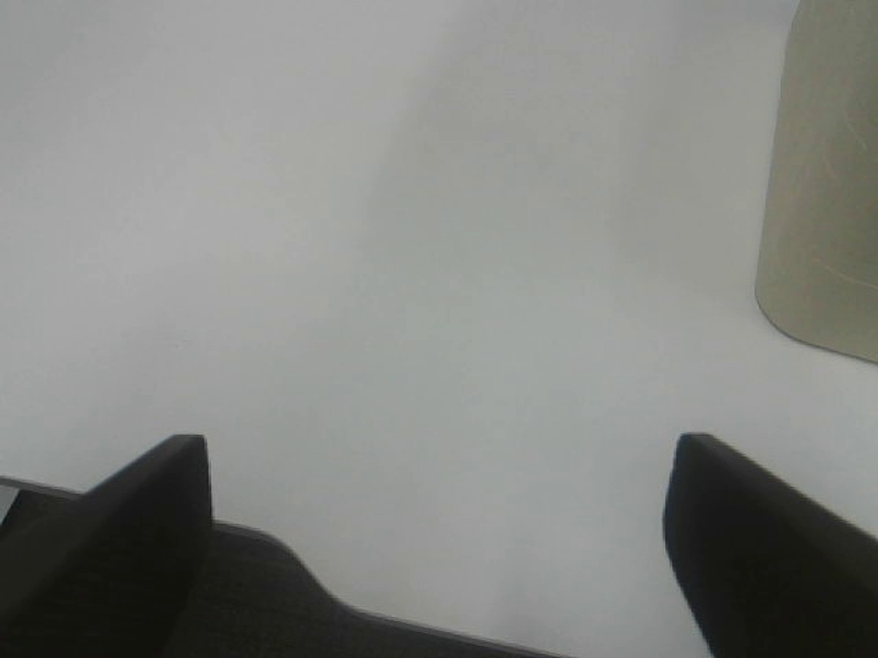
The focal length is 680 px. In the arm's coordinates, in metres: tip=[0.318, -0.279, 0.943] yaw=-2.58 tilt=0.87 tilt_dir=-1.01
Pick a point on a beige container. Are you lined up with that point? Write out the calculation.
Beige container: at (818, 254)
Going straight down, the gripper lands at: (427, 611)
Error right in the picture ≈ 0.197 m
Error up in the picture ≈ 0.159 m
Picture right, in the arm's axes = (cos(yaw), sin(yaw)) = (cos(-2.58), sin(-2.58)) = (-0.846, -0.533)
Picture up, in the arm's axes = (-sin(yaw), cos(yaw)) = (0.533, -0.846)
Move = error right × picture right + error up × picture up = 0.197 × (-0.846, -0.533) + 0.159 × (0.533, -0.846) = (-0.082, -0.240) m
Target = tip + move = (0.318, -0.279) + (-0.082, -0.240) = (0.236, -0.519) m
Length of the move = √((-0.082)² + (-0.240)²) = 0.254 m
Lined up (within 0.02 m)? 0.254 ≥ 0.02, so no
